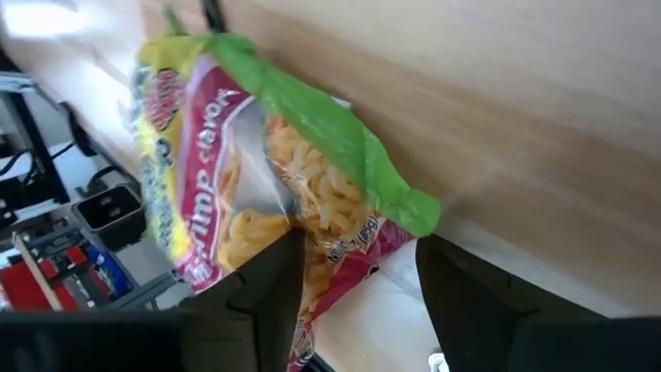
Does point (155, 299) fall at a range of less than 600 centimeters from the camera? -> Yes.
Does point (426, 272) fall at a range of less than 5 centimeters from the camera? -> No.
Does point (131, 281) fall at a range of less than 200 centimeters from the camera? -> No.
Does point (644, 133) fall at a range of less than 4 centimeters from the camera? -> No.
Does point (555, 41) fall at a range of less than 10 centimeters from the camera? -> Yes.
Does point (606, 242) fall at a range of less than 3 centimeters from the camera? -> No.
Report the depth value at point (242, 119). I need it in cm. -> Around 10.0 centimeters.
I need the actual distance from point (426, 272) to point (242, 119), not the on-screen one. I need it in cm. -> Around 6.9 centimeters.
